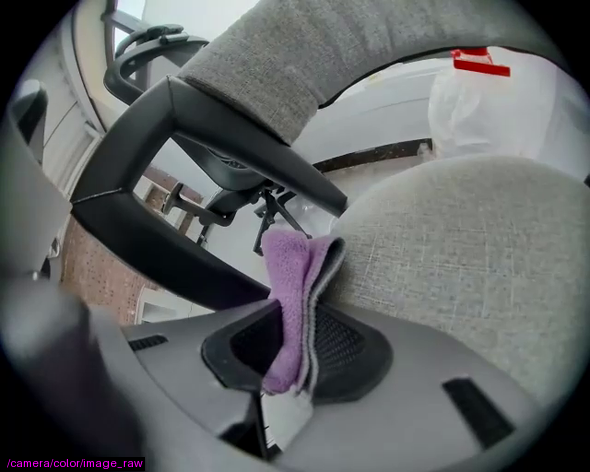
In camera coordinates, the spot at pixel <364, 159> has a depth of 71 centimetres.
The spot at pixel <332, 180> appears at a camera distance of 87 centimetres.
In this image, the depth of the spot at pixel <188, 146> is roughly 30 centimetres.
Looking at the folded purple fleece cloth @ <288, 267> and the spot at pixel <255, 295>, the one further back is the spot at pixel <255, 295>.
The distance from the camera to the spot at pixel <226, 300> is 10 centimetres.
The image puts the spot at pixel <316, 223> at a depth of 86 centimetres.
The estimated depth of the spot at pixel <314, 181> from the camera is 15 centimetres.
